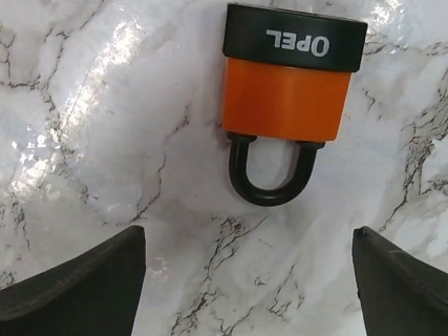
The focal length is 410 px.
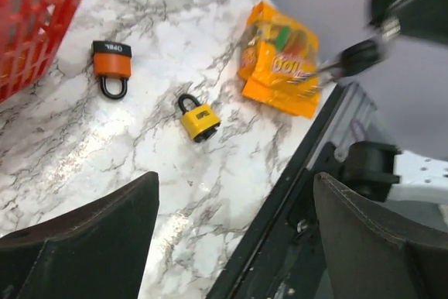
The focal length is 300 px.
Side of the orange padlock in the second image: left.
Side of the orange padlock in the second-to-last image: right.
